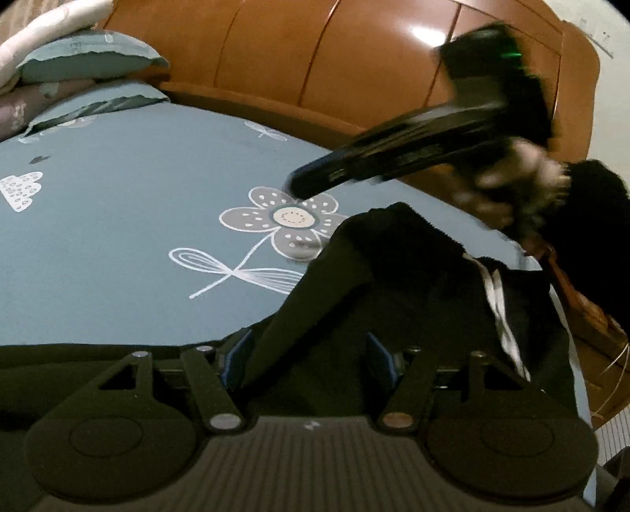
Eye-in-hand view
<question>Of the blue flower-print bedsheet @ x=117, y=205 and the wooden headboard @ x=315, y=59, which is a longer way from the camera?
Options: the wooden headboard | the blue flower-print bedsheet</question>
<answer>the wooden headboard</answer>
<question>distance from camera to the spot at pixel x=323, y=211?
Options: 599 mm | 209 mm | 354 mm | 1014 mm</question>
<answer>354 mm</answer>
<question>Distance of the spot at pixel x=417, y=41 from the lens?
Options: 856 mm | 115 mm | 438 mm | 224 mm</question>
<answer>438 mm</answer>
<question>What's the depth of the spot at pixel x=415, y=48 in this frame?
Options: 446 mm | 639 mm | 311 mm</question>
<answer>446 mm</answer>
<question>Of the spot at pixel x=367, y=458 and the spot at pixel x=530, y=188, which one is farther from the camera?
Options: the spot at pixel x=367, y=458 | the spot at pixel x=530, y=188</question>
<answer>the spot at pixel x=530, y=188</answer>
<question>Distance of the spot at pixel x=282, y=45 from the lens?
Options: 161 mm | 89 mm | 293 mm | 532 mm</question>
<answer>532 mm</answer>
